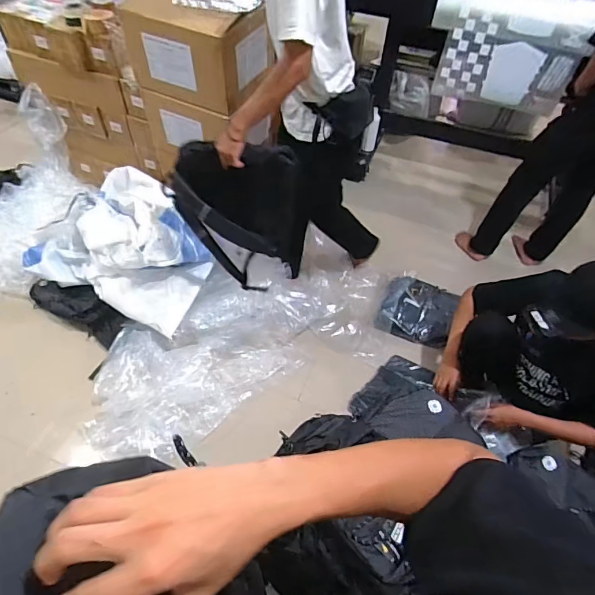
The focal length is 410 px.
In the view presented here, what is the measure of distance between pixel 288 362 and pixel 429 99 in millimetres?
1839

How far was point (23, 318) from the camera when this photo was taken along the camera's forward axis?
177.5 centimetres

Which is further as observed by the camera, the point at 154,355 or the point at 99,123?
the point at 99,123

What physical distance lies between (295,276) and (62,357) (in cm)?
105.4

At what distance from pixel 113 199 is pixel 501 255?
1.88m

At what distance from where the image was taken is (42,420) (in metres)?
1.50

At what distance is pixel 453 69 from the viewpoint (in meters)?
2.03

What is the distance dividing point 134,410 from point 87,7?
5.174 ft

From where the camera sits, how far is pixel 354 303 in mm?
1949

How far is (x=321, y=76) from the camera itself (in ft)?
4.04

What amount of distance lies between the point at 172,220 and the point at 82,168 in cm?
82.3

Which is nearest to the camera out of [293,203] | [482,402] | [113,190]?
[482,402]

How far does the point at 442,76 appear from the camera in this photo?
6.844ft

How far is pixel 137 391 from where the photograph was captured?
4.981ft

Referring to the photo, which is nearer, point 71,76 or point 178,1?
point 178,1

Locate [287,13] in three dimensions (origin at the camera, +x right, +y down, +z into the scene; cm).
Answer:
(-2.7, -68.1, 109.2)

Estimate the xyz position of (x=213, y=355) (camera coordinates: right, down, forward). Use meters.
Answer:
(-0.351, 0.249, 1.679)

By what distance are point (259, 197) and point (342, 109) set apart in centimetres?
35.9

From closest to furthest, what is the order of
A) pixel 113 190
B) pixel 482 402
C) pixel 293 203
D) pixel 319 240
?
pixel 482 402 < pixel 293 203 < pixel 113 190 < pixel 319 240

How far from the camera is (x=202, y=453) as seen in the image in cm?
146.2

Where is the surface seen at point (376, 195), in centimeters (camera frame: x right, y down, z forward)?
(46.6, -58.4, 253.6)

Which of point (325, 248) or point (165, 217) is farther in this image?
point (325, 248)

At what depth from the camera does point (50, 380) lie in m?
1.60
